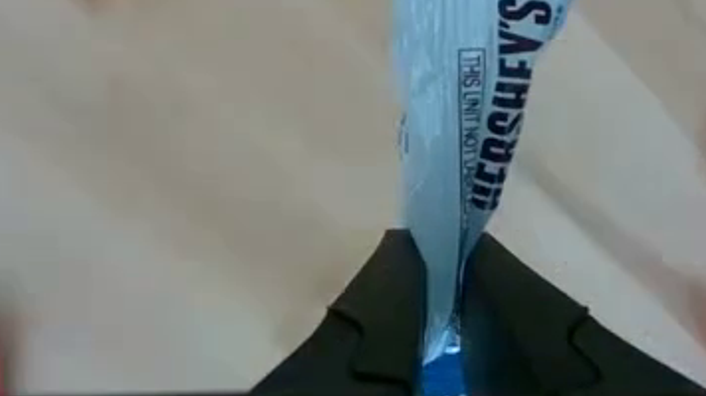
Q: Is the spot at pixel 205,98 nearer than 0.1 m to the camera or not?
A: No.
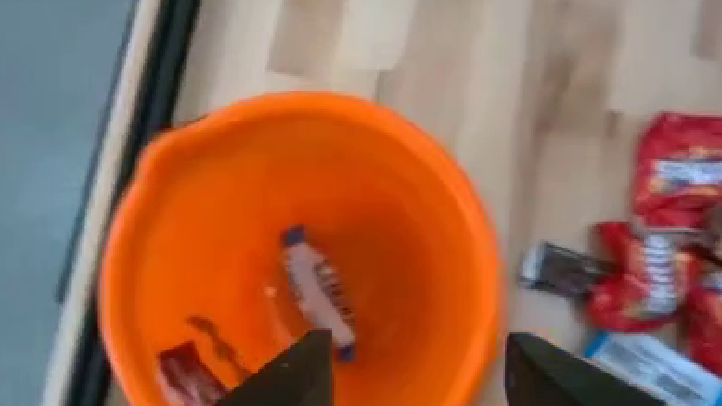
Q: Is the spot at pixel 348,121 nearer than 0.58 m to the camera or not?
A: Yes.
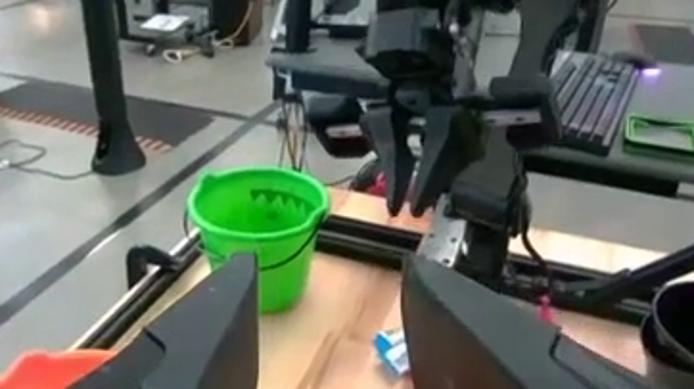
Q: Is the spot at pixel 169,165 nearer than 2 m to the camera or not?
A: No.
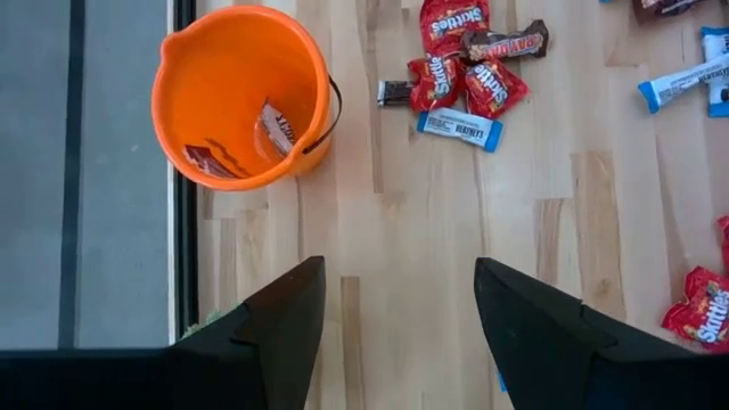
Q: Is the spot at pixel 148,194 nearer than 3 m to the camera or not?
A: Yes.
